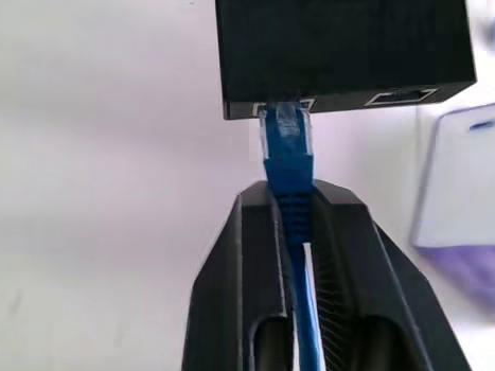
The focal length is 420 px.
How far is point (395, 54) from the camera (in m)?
0.084
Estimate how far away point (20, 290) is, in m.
0.117
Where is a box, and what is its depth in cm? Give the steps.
Pixel: (337, 11)
Edges: (217, 18), (464, 0)
Size in the image = √((464 − 217)² + (18 − 0)²) = 248 px
True size ≈ 5.1 cm
Depth = focal length × true size / size in the image = 420 × 5.1 / 248 = 8.6 cm
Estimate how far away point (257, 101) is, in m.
0.086
